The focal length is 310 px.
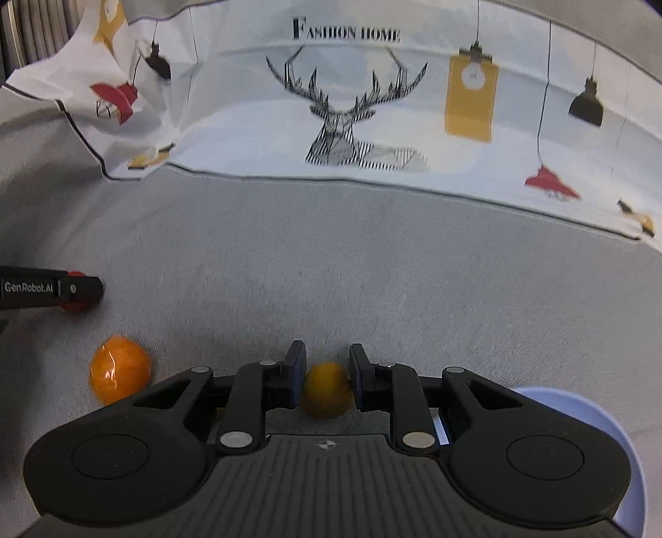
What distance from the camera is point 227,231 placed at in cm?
22.7

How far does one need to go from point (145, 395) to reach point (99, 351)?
0.098 meters

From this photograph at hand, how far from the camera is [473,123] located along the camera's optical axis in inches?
12.12

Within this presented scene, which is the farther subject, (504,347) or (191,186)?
(191,186)

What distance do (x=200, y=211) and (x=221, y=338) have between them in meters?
0.122

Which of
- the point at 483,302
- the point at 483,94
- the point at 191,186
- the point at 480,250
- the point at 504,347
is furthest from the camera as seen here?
the point at 483,94

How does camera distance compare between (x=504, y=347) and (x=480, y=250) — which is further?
(x=480, y=250)

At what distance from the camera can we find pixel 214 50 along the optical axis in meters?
0.297

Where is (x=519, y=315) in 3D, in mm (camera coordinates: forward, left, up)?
(176, -127, -25)

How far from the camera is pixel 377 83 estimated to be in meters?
0.312

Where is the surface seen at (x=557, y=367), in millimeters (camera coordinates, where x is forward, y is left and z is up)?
(151, -145, -57)

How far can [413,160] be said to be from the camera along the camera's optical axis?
287 millimetres

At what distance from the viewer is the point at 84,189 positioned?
25.9 centimetres

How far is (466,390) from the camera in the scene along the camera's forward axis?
0.253 ft

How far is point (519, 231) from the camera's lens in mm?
224

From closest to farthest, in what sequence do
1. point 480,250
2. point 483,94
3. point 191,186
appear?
point 480,250
point 191,186
point 483,94

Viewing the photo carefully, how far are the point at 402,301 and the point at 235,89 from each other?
13.32 inches

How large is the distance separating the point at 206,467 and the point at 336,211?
0.212 m

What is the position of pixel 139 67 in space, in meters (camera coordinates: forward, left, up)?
(0.258, 0.229, 0.254)

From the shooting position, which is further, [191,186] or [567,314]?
[191,186]

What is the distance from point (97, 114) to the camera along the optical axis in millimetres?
230

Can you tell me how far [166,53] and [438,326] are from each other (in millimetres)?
435

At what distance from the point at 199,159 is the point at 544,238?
0.336 m
